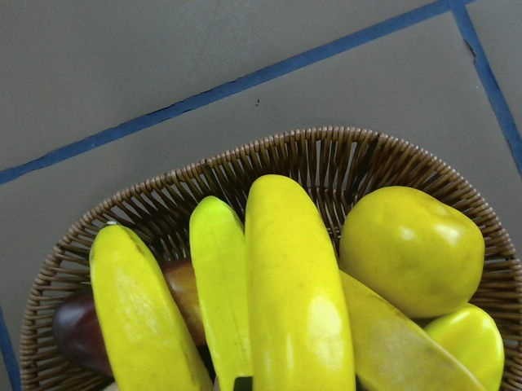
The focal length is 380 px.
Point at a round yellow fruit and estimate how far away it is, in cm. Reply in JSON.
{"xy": [410, 246], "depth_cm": 19.0}
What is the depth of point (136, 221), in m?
0.256
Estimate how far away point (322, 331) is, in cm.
13.1
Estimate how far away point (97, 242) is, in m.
0.206
